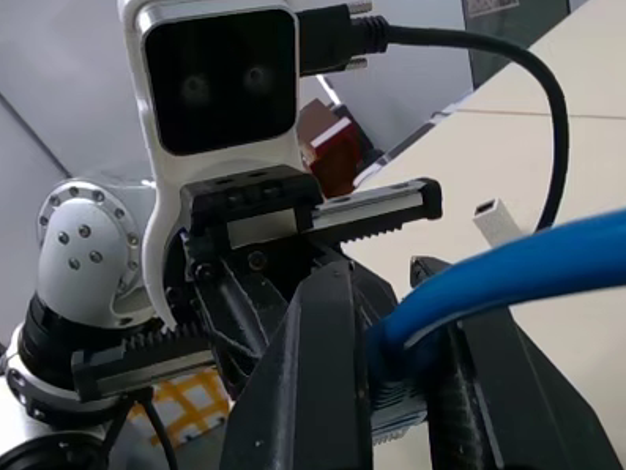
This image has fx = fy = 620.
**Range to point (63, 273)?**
Somewhere near 26.9 cm.

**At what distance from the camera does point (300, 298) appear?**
7.7 cm or so.

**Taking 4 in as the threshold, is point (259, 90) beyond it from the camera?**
Yes.

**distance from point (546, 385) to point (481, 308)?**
Somewhere around 1.3 cm.

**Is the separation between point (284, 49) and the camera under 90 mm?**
No.

